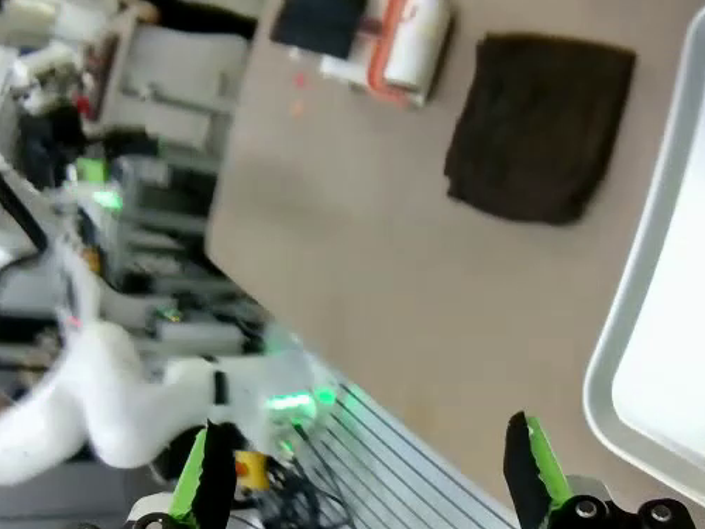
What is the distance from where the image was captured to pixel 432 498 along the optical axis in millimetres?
666

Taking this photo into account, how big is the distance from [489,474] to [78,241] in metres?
2.402

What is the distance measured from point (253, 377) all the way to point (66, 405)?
315 mm

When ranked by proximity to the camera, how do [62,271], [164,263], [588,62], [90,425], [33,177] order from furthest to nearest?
[62,271] → [164,263] → [90,425] → [33,177] → [588,62]

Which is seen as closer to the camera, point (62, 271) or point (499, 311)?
point (499, 311)

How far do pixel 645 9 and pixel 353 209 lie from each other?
0.400 m

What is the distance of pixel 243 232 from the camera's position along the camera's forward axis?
84.0 cm

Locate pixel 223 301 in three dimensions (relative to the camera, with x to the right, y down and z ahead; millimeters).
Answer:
(-626, 176, 2453)

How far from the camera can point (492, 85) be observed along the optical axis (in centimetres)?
46.4

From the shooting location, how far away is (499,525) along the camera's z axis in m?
0.578

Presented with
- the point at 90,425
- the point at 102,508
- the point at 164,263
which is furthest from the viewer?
the point at 102,508

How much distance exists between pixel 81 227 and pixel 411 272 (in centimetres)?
226.1

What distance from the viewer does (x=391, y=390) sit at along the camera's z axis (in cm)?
55.5

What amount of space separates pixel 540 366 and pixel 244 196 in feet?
1.920

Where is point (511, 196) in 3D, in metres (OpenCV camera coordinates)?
(0.141, -0.061, 0.442)

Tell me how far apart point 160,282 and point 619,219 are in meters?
2.079

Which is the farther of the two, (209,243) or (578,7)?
(209,243)

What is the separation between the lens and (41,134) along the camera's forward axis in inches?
19.73

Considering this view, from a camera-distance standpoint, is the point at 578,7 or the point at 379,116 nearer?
the point at 578,7

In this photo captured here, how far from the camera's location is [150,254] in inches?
87.10

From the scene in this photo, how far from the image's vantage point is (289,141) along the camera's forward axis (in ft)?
2.468

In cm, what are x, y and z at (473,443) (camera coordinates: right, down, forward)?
(11.6, 17.0, 46.4)

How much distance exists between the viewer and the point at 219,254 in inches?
35.76
